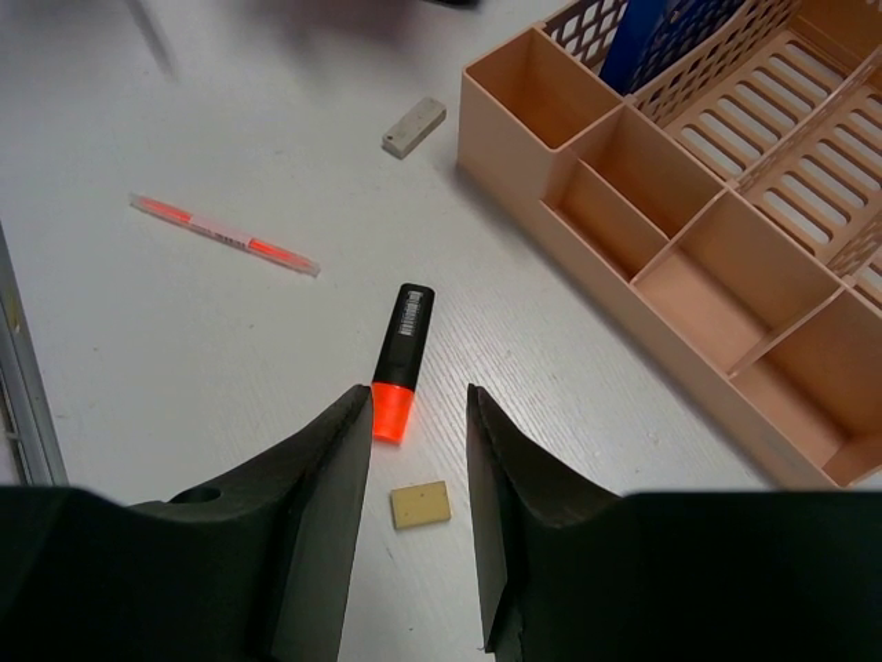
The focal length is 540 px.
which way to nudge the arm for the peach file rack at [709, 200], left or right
right
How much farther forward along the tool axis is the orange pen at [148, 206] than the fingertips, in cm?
23.7 centimeters
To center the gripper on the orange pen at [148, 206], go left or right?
left
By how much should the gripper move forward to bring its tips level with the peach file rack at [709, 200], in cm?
18.4 centimeters
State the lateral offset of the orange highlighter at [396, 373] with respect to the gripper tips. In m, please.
0.022 meters to the left
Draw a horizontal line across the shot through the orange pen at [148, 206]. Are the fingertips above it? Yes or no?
no
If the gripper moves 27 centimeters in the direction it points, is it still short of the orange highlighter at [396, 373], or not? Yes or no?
no
